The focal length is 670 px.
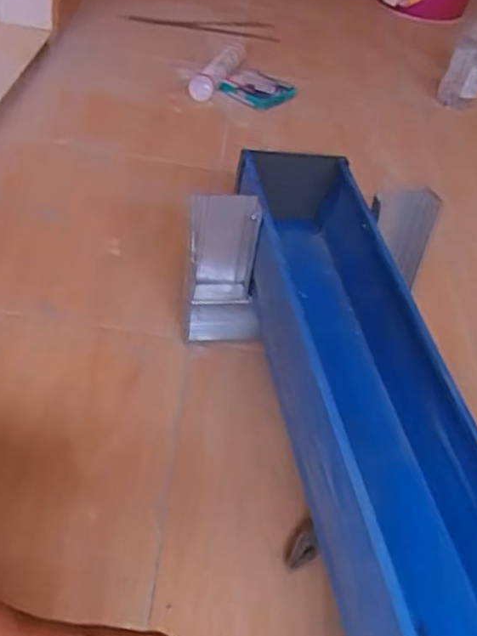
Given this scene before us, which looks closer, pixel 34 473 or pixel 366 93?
pixel 34 473

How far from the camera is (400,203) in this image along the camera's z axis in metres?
0.755

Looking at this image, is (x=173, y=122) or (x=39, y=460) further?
(x=173, y=122)

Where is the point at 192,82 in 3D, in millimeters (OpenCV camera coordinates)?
(-86, -442, 1221)

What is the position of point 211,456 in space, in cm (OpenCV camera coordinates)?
(-2.9, 14.3, 70.6)

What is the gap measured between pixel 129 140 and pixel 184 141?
0.093 meters

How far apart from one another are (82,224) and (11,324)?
0.203 m

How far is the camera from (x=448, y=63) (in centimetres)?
136.1

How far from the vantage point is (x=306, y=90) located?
137.1cm

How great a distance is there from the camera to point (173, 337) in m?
0.819

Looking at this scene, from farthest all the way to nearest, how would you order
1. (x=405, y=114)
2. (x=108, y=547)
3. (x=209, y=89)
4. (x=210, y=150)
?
(x=405, y=114) → (x=209, y=89) → (x=210, y=150) → (x=108, y=547)

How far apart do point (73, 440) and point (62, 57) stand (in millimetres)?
794

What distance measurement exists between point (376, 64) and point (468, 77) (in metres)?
0.214

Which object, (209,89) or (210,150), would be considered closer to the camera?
(210,150)

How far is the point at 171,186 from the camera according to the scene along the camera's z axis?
1023 mm

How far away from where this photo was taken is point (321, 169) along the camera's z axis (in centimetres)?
83.2

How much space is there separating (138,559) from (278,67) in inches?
41.82

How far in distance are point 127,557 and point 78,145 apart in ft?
2.189

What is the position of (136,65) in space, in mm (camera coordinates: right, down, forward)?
(-199, -494, 1269)

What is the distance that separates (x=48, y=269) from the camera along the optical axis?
0.865 meters

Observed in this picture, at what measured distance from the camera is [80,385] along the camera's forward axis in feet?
2.495

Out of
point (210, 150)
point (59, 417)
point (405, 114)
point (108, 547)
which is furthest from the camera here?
point (405, 114)

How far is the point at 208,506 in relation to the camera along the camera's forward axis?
0.674 metres
